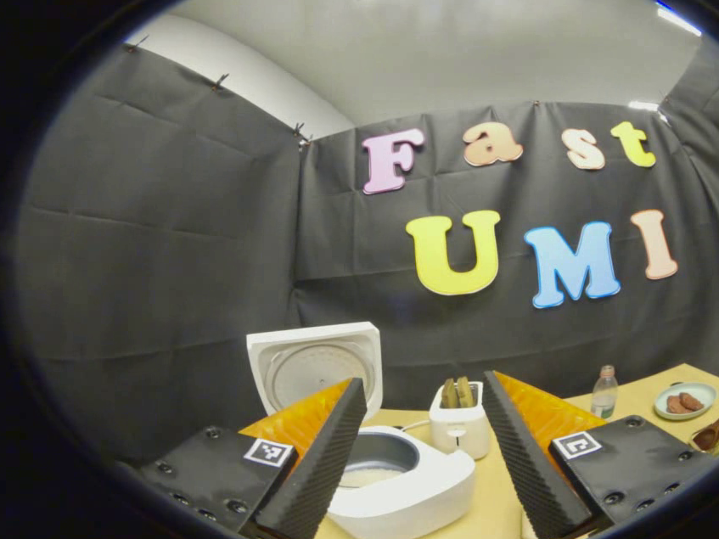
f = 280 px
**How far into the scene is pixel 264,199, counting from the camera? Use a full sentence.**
From the viewpoint of this photo, pixel 264,199 is 112.1cm away.

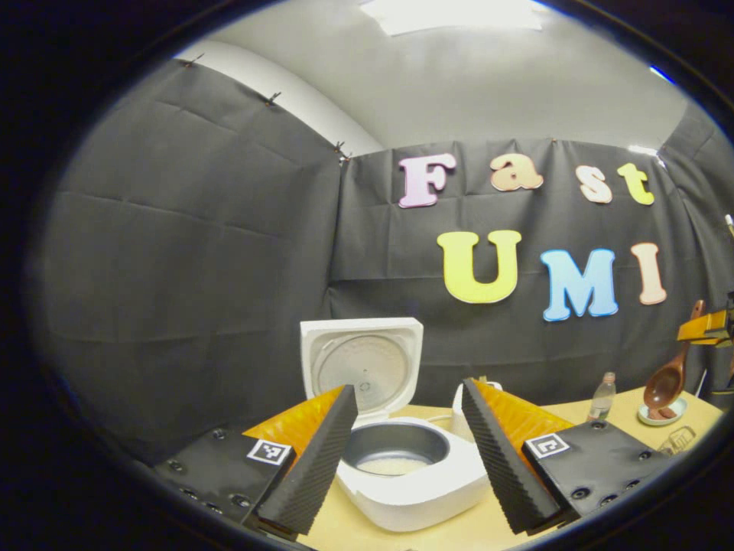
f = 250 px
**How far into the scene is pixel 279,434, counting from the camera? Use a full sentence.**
From the viewpoint of this photo, pixel 279,434 is 8.5cm away.

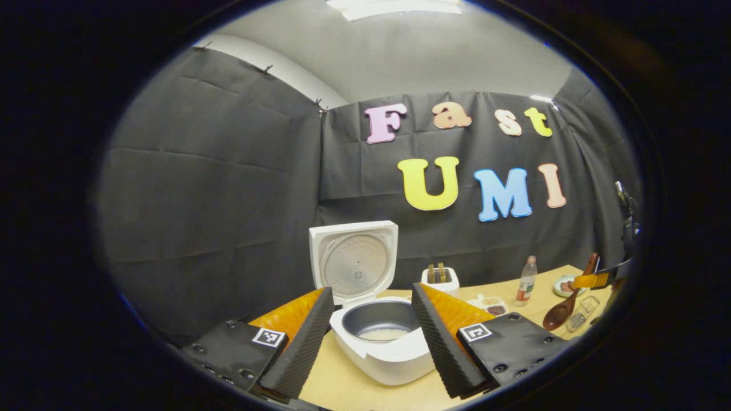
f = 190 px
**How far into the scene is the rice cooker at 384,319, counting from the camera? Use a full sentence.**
From the viewpoint of this photo, the rice cooker at 384,319 is 48.6cm away.

